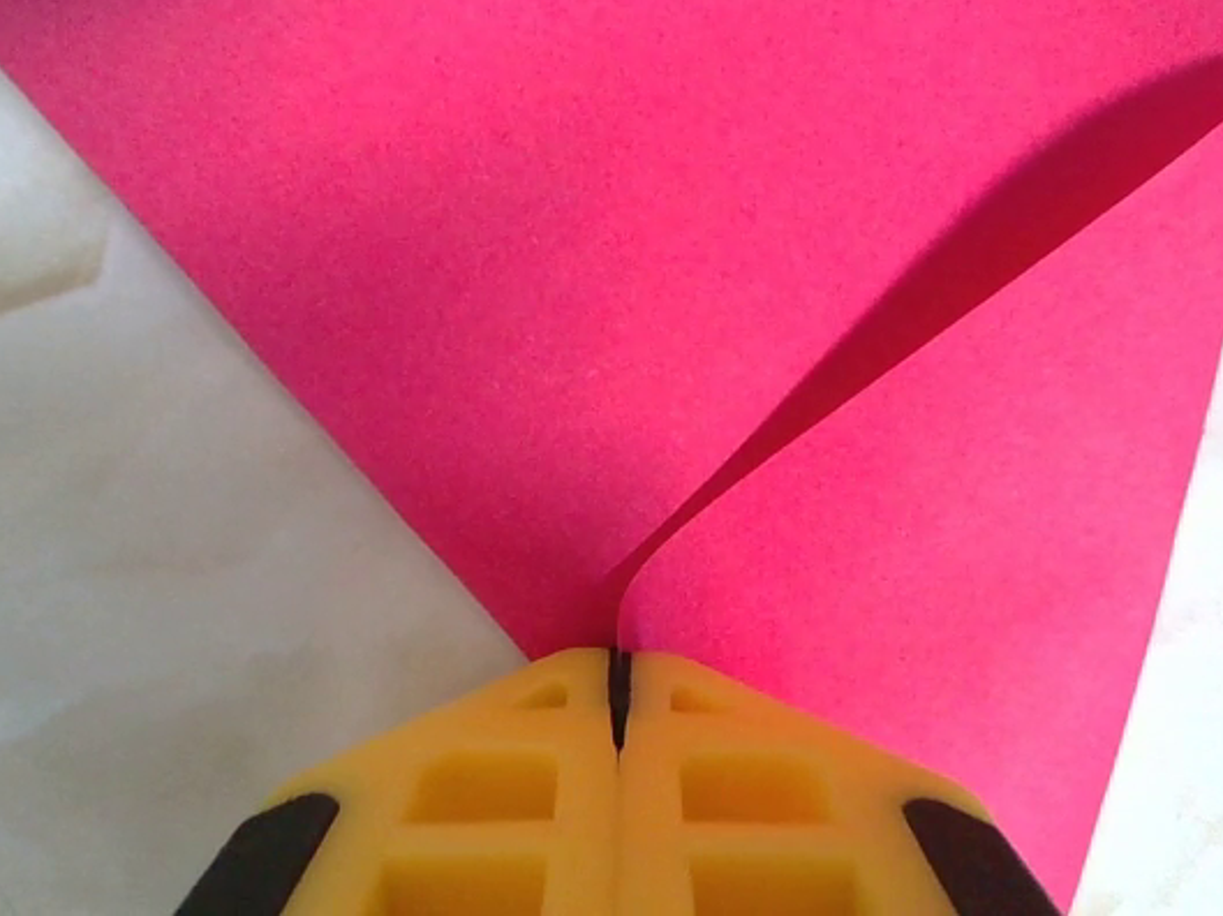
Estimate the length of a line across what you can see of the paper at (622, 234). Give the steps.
Actual span ≈ 12.7 cm
Edge pixels: (11, 73), (1207, 388)
Span in pixels = √((1207 - 11)² + (388 - 73)²) = 1237 px
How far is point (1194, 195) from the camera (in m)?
0.10
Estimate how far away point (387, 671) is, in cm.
8.9
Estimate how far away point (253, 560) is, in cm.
8.4
